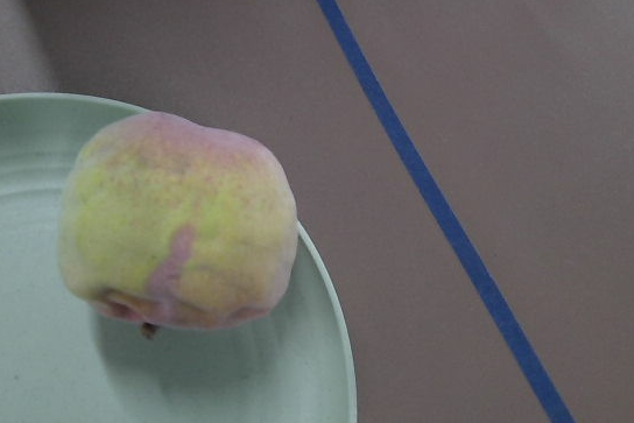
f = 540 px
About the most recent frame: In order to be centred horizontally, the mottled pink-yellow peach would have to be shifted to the right.
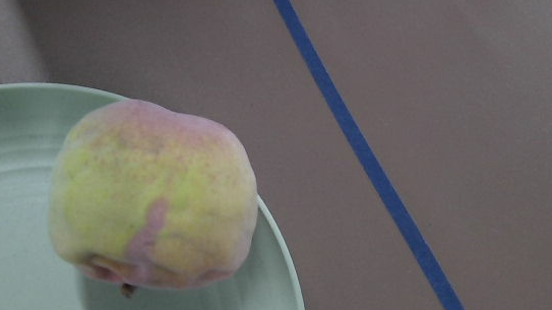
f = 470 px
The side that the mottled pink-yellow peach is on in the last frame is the left.
